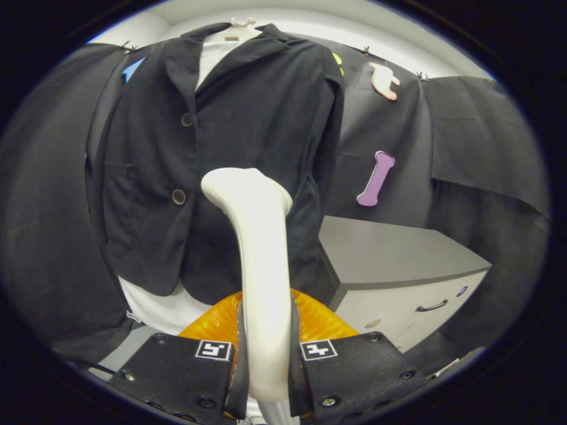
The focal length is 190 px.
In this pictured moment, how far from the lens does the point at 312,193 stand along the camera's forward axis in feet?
0.929

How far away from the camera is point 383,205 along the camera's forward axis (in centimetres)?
89.3

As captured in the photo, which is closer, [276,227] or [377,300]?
[276,227]

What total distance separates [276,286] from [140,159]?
0.274 meters

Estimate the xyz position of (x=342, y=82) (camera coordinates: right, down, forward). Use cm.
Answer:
(11.7, -28.2, 26.1)

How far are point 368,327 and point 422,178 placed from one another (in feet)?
3.040

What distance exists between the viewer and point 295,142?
0.256 m

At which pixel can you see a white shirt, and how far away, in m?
(165,307), 0.258 m

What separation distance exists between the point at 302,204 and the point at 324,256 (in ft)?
0.334

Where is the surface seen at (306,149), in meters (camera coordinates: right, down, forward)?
(0.035, -0.105, 0.261)

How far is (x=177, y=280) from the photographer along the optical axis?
251 millimetres

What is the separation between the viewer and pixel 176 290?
0.261 metres

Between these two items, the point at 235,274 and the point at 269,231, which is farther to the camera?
the point at 235,274

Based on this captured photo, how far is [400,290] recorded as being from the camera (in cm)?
22.4

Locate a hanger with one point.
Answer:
(240, 23)

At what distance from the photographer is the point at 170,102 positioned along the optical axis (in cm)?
19.6

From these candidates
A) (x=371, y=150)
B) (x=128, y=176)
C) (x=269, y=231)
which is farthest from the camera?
(x=371, y=150)

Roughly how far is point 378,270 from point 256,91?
0.354 m

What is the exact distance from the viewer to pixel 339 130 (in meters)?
0.303
